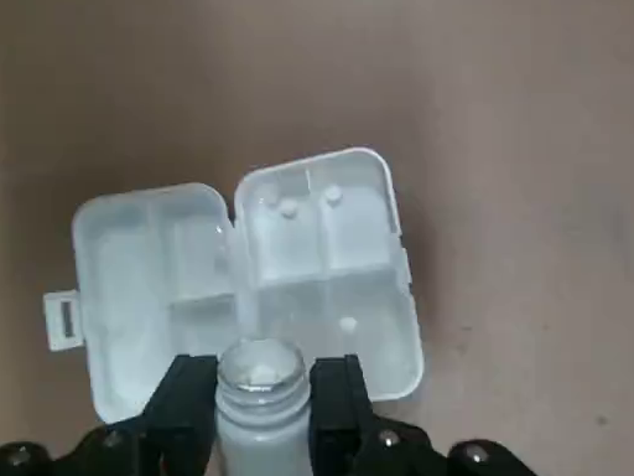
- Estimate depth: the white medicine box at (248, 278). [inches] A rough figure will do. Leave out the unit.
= 9
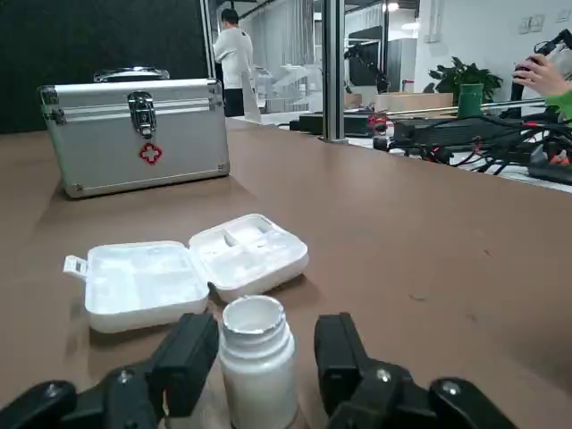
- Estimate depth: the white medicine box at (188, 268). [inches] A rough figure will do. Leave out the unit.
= 11
